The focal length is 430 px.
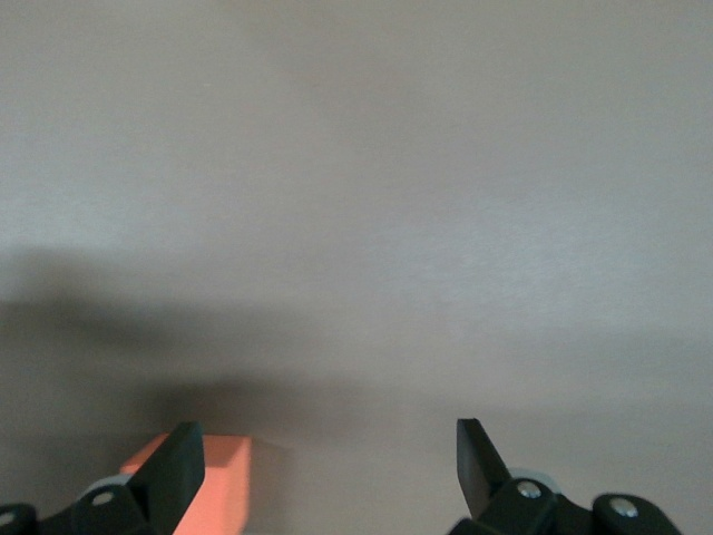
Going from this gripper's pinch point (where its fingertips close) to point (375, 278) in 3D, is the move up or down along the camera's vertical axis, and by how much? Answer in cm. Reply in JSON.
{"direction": "up", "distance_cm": 5.3}

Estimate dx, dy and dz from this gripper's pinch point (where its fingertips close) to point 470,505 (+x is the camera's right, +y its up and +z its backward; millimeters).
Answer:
(45, -14, 31)

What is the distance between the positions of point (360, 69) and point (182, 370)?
0.861 feet

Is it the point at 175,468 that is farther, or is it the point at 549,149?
the point at 549,149

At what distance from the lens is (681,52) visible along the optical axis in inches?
13.15

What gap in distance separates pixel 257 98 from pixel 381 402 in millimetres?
246

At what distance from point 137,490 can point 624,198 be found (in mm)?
356

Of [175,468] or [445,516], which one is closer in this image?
[175,468]

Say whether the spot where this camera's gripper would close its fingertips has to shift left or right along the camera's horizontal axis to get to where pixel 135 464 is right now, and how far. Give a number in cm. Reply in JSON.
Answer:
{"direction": "left", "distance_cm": 12.2}

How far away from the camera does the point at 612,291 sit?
323 millimetres

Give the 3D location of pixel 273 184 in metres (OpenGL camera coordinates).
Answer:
(-0.064, 0.063, -0.323)

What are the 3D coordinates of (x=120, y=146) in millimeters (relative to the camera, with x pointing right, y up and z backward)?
(-180, 93, -323)

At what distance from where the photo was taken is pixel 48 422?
31.1 cm

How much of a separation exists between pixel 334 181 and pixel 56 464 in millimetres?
290

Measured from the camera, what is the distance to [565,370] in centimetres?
31.9

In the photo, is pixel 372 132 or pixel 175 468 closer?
pixel 175 468

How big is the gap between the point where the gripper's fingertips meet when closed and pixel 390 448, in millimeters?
169

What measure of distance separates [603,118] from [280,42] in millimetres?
256

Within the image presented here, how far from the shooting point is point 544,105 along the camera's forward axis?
12.98 inches

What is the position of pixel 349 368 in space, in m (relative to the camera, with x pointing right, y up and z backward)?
(-0.007, -0.073, -0.317)

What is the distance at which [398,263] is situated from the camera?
32.1cm

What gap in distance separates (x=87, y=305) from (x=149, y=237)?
0.068 metres

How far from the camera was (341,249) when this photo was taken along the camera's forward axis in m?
0.321

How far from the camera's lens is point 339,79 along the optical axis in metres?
0.328

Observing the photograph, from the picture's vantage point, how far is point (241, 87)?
0.326 meters
